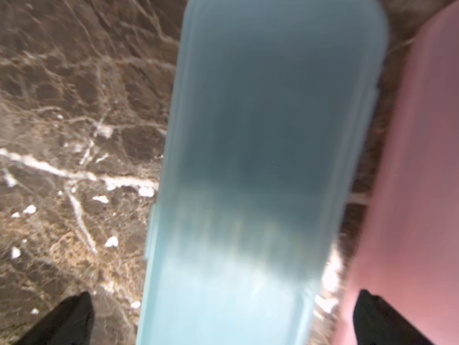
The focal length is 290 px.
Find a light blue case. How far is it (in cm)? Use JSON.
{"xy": [284, 37], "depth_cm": 12.1}
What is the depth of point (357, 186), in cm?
12.2
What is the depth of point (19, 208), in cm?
17.0
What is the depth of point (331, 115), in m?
0.12
